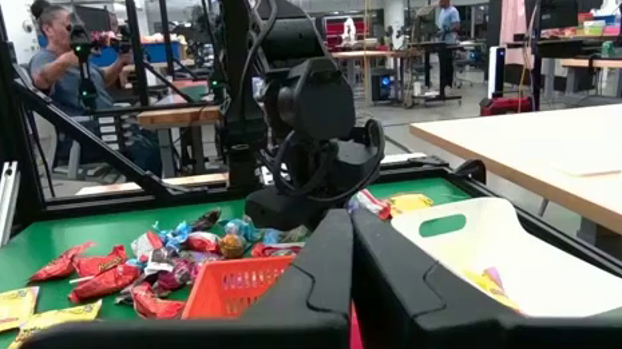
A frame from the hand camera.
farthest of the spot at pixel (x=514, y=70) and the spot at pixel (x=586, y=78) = spot at pixel (x=514, y=70)
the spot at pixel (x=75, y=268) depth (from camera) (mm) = 529
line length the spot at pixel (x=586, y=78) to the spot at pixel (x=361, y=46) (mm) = 2402
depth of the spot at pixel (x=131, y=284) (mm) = 484
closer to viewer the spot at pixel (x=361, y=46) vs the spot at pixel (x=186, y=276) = spot at pixel (x=186, y=276)
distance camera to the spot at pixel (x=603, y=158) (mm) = 766
